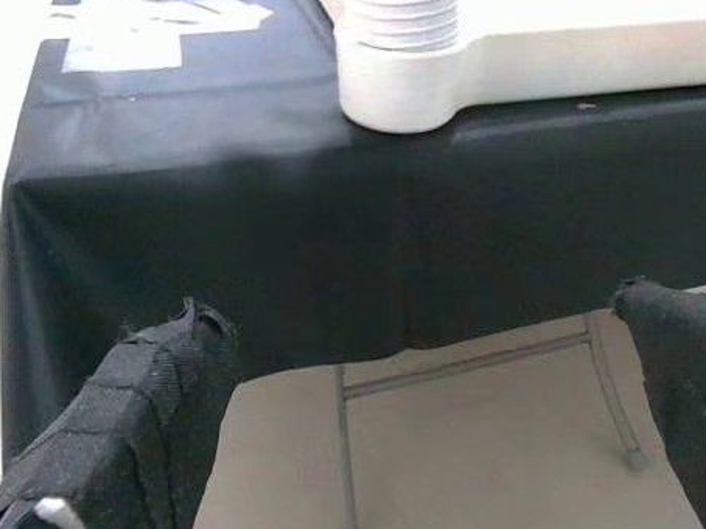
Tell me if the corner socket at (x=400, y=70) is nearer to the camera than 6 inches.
No.
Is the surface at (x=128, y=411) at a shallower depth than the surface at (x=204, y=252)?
Yes.
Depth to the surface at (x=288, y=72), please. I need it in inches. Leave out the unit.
14.0
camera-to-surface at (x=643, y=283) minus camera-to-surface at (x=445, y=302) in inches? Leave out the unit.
-10.1
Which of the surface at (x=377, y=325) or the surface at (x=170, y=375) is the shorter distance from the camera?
surface at (x=170, y=375)
